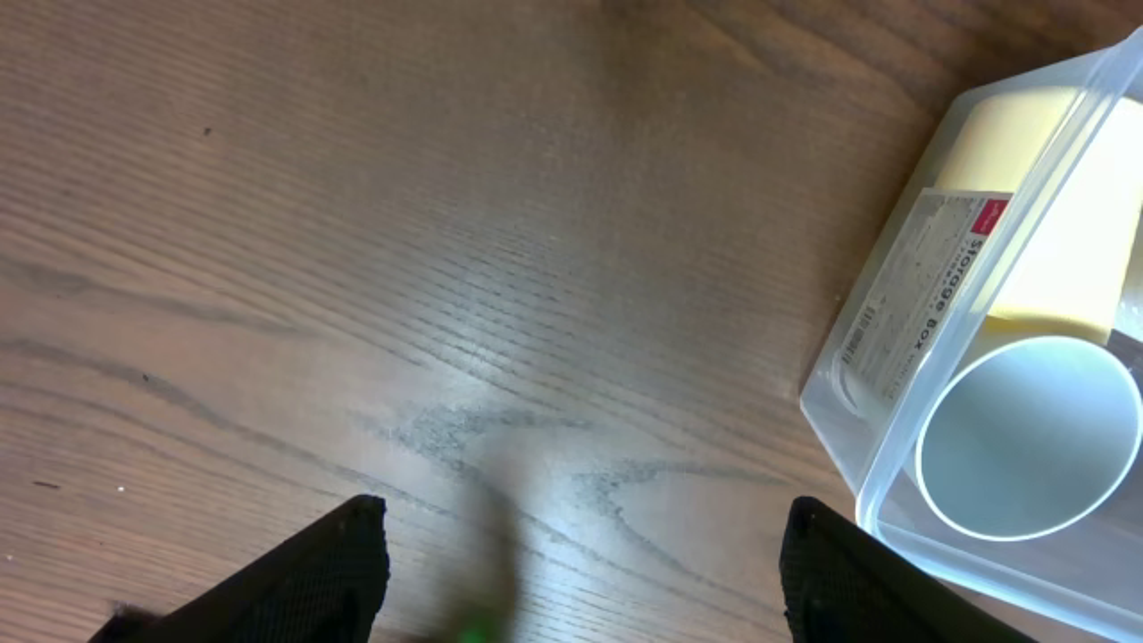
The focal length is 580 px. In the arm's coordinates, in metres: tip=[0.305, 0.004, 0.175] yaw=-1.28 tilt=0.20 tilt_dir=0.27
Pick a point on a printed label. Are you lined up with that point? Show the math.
Printed label: at (954, 217)
Where the gripper would land: (572, 294)
Error right in the image: about 0.138 m
Error up in the image: about 0.043 m
Image right, in the arm's axes = (cos(yaw), sin(yaw)) = (cos(-1.28), sin(-1.28)) = (0.287, -0.958)
Image up, in the arm's axes = (-sin(yaw), cos(yaw)) = (0.958, 0.287)
Move = error right * image right + error up * image up = 0.138 * (0.287, -0.958) + 0.043 * (0.958, 0.287) = (0.081, -0.120) m
Target = tip + move = (0.305, 0.004) + (0.081, -0.120) = (0.386, -0.116) m
Length of the move = sqrt(0.081^2 + (-0.120)^2) = 0.145 m
Lined up (within 0.02 m)? 0.145 >= 0.02, so no
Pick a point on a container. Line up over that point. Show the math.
Container: at (1061, 588)
Where the gripper would land: (572, 294)
Error right in the image: about 0.181 m
Error up in the image: about -0.090 m
Image right, in the arm's axes = (cos(yaw), sin(yaw)) = (cos(-1.28), sin(-1.28)) = (0.287, -0.958)
Image up, in the arm's axes = (-sin(yaw), cos(yaw)) = (0.958, 0.287)
Move = error right * image right + error up * image up = 0.181 * (0.287, -0.958) + (-0.090) * (0.958, 0.287) = (-0.034, -0.199) m
Target = tip + move = (0.305, 0.004) + (-0.034, -0.199) = (0.271, -0.195) m
Length of the move = sqrt((-0.034)^2 + (-0.199)^2) = 0.202 m
Lined up to begin with (within 0.02 m)? 0.202 >= 0.02, so no
